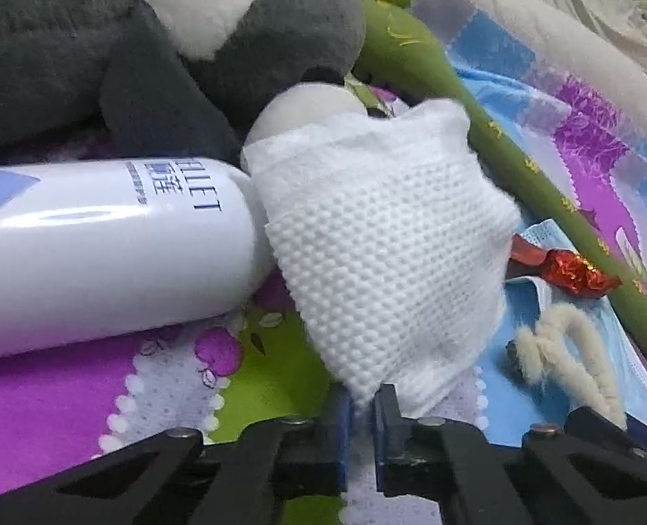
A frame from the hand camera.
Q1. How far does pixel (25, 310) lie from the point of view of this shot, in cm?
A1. Depth: 13.0 cm.

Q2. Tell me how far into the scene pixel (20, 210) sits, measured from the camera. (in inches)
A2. Approximately 5.0 in.

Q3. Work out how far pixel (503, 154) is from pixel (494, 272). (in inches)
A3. My estimate is 7.4 in.

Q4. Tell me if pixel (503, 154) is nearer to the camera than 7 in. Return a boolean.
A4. false

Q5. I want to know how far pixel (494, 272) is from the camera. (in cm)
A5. The depth is 17.9 cm.

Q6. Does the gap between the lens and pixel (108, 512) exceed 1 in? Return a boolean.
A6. true

